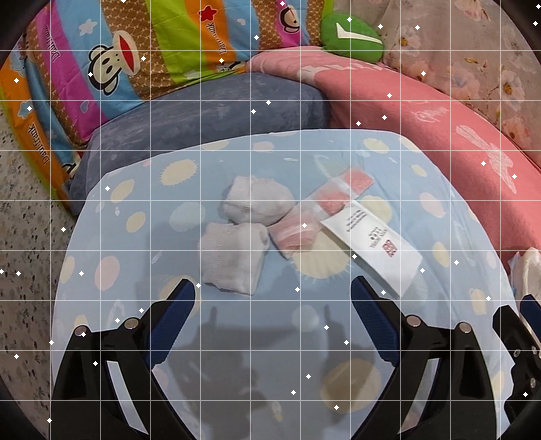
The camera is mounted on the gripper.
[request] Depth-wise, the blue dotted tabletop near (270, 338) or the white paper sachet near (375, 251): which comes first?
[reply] the blue dotted tabletop
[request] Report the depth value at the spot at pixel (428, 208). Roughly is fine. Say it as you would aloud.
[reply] twenty-three centimetres
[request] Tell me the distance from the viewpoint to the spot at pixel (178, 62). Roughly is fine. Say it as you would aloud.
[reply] fifty-two centimetres
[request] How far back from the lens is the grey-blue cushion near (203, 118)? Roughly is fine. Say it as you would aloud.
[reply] forty-three centimetres
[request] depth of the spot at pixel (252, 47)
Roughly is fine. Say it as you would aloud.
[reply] sixty-six centimetres
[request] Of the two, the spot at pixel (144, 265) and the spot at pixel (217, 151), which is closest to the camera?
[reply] the spot at pixel (144, 265)
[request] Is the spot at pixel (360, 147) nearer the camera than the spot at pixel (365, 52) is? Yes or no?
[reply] yes
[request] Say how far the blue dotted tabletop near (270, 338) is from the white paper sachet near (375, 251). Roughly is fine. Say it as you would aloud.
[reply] twelve centimetres
